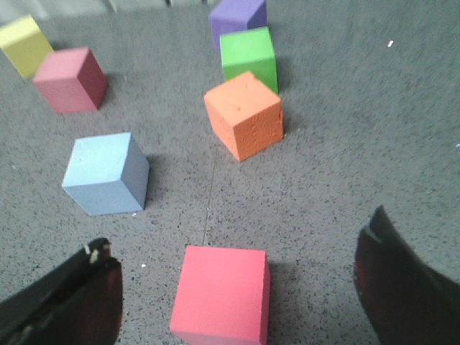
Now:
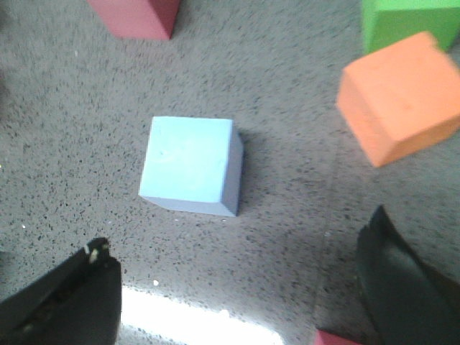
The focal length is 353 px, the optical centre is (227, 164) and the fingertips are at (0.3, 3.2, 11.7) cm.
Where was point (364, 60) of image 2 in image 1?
[214, 90]
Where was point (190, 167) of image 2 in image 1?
[100, 163]
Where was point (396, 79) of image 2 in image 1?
[232, 97]
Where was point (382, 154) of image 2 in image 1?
[235, 144]
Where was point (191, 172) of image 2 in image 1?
[101, 166]
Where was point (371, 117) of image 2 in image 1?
[222, 120]
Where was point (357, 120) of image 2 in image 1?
[221, 131]
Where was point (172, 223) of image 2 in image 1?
[93, 224]
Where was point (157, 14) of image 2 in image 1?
[86, 89]
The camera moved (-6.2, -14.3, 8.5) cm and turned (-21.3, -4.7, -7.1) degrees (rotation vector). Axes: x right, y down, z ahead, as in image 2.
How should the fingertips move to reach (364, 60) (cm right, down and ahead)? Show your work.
In image 1: (214, 90)
Lens distortion: small
Corrected for the turn = (214, 90) rotated by (21.3, 4.7, 7.1) degrees = (264, -66)
Shift in y = -66 - 60 = -126 px
Pixels from centre = -66 - 164 = -230 px
Depth = (focal length * move down - pixels from centre * move ahead) / shift = (353 * (-14.3) - (-230) * 8.5) / (-126) = (-5047.9 - (-1955)) / (-126) = -3092.9 / (-126) = 24.5 cm
Right of the camera = (x - centre x) * depth / focal length = (364 - 227) * 24.5 / 353 = 9.5 cm
Down from the camera = (y - centre y) * depth / focal length = (60 - 164) * 24.5 / 353 = -7.2 cm
Offset = (right, down, depth) - fingertips = (9.5, -7.2, 24.5) - (0.3, 3.2, 11.7) = (9.2, -10.4, 12.8) cm
If I closed now, would that point be between the fingertips? no
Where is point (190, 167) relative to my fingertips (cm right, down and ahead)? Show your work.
In image 1: (100, 163)
Lens distortion: small
Corrected for the turn = (100, 163) rotated by (21.3, 4.7, 7.1) degrees = (133, 12)
Shift in y = 12 - 167 = -155 px
Pixels from centre = 12 - 164 = -152 px
Depth = (focal length * move down - pixels from centre * move ahead) / shift = (353 * (-14.3) - (-152) * 8.5) / (-155) = (-5047.9 - (-1292)) / (-155) = -3755.9 / (-155) = 24.2 cm
Right of the camera = (x - centre x) * depth / focal length = (190 - 227) * 24.2 / 353 = -2.5 cm
Down from the camera = (y - centre y) * depth / focal length = (167 - 164) * 24.2 / 353 = 0.2 cm
Offset = (right, down, depth) - fingertips = (-2.5, 0.2, 24.2) - (0.3, 3.2, 11.7) = (-2.8, -3.0, 12.5) cm
If I closed now, would that point be between the fingertips? no
